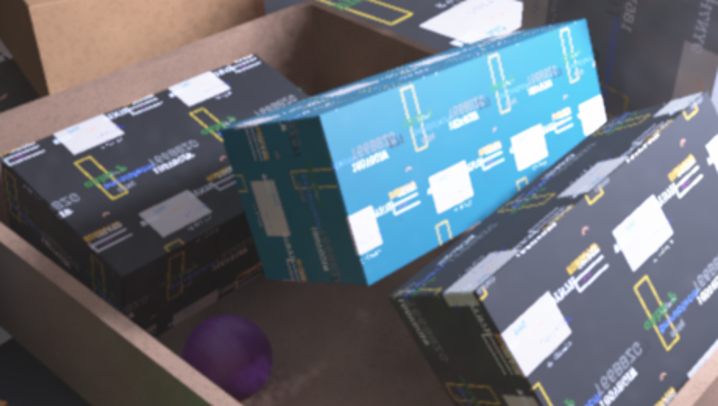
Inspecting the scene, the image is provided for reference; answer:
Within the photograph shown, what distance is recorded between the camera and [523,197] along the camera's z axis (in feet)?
1.326

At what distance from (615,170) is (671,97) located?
0.196m

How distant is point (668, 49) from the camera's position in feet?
1.724

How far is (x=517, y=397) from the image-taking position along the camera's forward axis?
34.2 cm

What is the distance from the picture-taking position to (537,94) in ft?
1.520

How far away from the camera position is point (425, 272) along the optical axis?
38.2 cm

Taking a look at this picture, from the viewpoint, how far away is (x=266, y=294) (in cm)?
51.7

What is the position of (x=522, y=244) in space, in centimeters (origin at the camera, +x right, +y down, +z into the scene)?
(6.2, 1.6, 34.3)

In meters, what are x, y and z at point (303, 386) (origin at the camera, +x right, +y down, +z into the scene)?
(-0.028, 0.092, 0.458)

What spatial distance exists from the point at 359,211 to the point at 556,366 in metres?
0.103

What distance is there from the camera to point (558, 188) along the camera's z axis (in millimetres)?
387

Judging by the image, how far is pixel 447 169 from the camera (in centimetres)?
41.6

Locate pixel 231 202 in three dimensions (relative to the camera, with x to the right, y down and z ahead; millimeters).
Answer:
(-65, 0, 482)

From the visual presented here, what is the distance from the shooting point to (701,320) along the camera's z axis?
1.243ft
